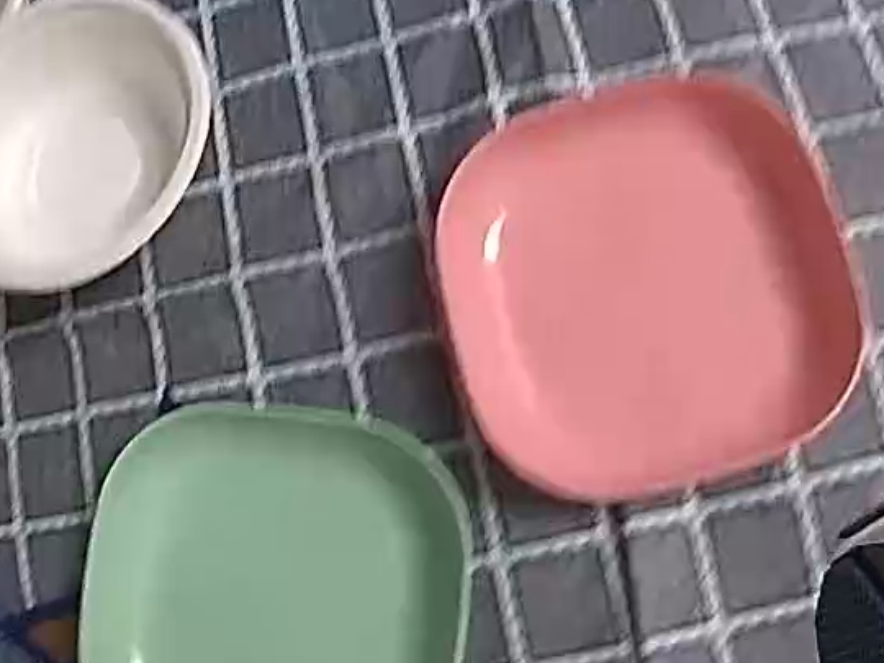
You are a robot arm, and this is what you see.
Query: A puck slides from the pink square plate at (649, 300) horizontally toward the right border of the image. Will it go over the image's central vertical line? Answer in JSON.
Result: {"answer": "no"}
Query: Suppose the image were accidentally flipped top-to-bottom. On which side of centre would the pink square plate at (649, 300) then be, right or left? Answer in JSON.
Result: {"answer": "right"}
